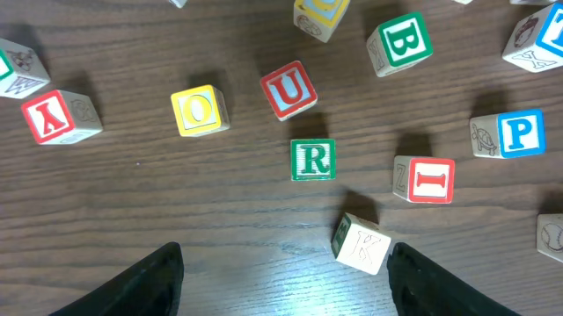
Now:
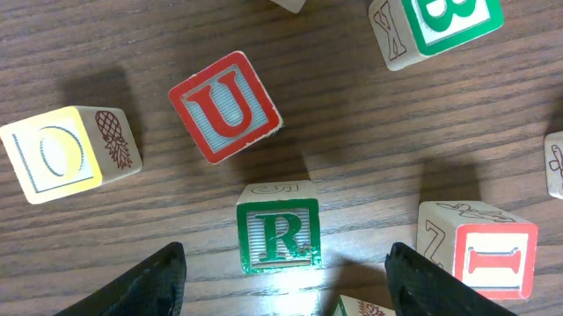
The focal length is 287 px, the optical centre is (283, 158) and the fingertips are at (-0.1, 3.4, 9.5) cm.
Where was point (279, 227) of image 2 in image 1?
[313, 154]
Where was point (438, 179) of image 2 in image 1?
[406, 142]
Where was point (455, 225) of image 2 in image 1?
[409, 159]
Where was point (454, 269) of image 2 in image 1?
[409, 185]
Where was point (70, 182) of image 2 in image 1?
[203, 124]
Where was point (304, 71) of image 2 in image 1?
[329, 75]
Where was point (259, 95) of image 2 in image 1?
[306, 83]
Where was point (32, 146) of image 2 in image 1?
[186, 104]
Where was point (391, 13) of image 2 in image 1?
[377, 45]
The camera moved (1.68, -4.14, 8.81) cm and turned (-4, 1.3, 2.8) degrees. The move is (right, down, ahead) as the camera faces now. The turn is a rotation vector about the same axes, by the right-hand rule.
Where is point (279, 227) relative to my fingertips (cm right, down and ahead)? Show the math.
Match in image 1: (313, 154)
Lens distortion: small
Without the rotation = (313, 154) rotated by (4, -1.3, -2.8) degrees = (306, 133)
Parallax in y = 133 - 227 = -94 px
Pixels from centre = 133 - 158 = -25 px
Depth = (focal length · move down - pixels from centre · move ahead) / parallax = (287 · (-4.14) - (-25) · 8.81) / (-94) = (-1188.18 - (-220.25)) / (-94) = -967.93 / (-94) = 10.3 cm
Right of the camera = (x - centre x) · depth / focal length = (279 - 283) · 10.3 / 287 = -0.1 cm
Down from the camera = (y - centre y) · depth / focal length = (227 - 158) · 10.3 / 287 = 2.5 cm
From the fingertips = (right, down, depth) - fingertips = (-0.1, 2.5, 10.3) - (-0.1, 3.4, 9.5) = (0.0, -0.9, 0.8) cm
If I closed now, would that point be between the fingertips? maybe
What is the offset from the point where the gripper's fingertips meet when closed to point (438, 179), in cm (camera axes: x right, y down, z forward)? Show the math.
Match in image 1: (406, 142)
Lens distortion: small
Without the rotation = (406, 142) rotated by (4, -1.3, -2.8) degrees = (398, 116)
Parallax in y = 116 - 179 = -63 px
Pixels from centre = 116 - 158 = -42 px
Depth = (focal length · move down - pixels from centre · move ahead) / parallax = (287 · (-4.14) - (-42) · 8.81) / (-63) = (-1188.18 - (-370.02)) / (-63) = -818.16 / (-63) = 13.0 cm
Right of the camera = (x - centre x) · depth / focal length = (438 - 283) · 13.0 / 287 = 7.0 cm
Down from the camera = (y - centre y) · depth / focal length = (179 - 158) · 13.0 / 287 = 1.0 cm
From the fingertips = (right, down, depth) - fingertips = (7.0, 1.0, 13.0) - (-0.1, 3.4, 9.5) = (7.1, -2.4, 3.5) cm
If I closed now, would that point be between the fingertips? no
